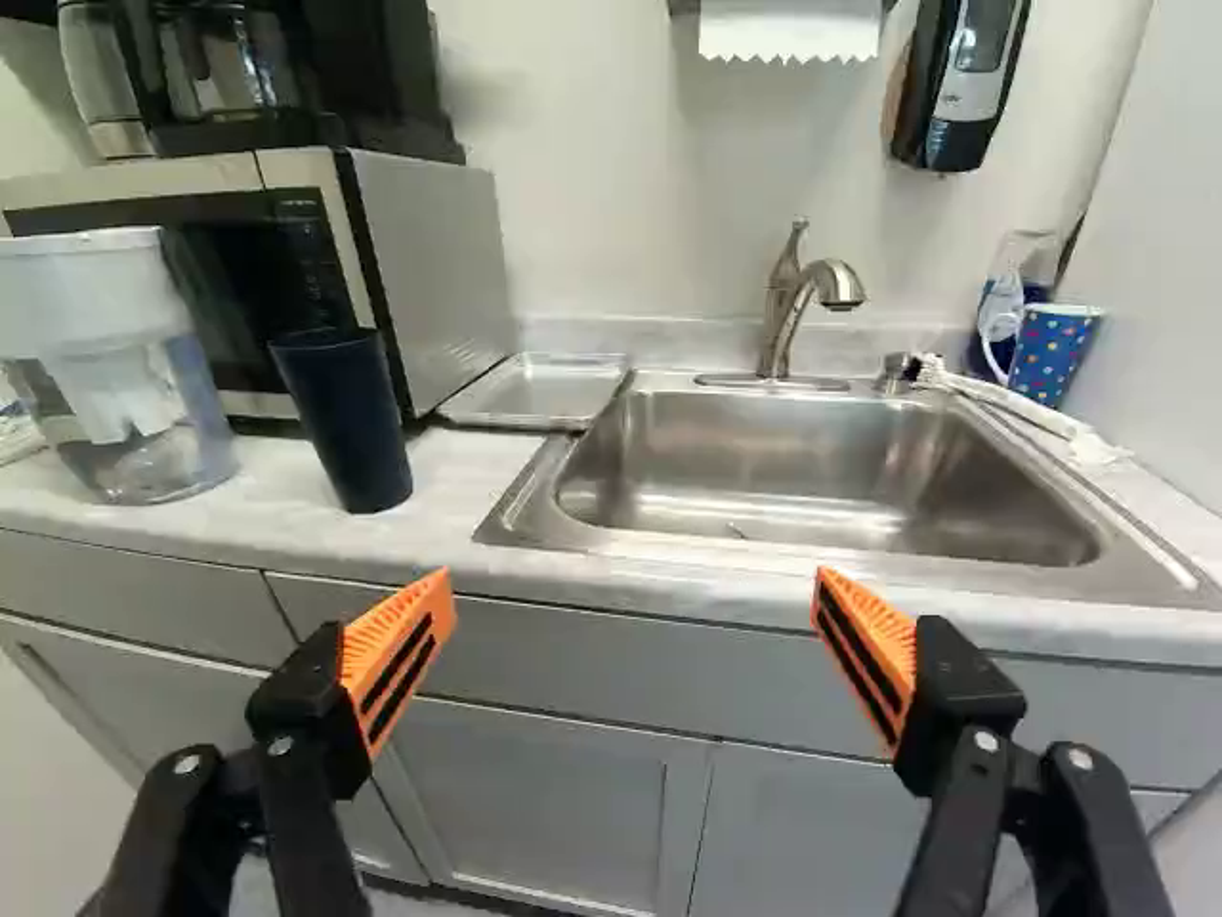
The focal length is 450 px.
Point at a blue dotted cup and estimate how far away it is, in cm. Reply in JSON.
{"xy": [1058, 333], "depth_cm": 60.2}
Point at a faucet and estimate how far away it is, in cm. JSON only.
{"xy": [829, 281], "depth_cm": 53.5}
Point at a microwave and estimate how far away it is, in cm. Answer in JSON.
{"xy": [308, 237], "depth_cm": 45.7}
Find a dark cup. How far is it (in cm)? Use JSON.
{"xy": [333, 371], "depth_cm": 37.8}
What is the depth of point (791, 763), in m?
0.45
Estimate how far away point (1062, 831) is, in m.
0.10
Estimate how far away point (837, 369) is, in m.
0.83
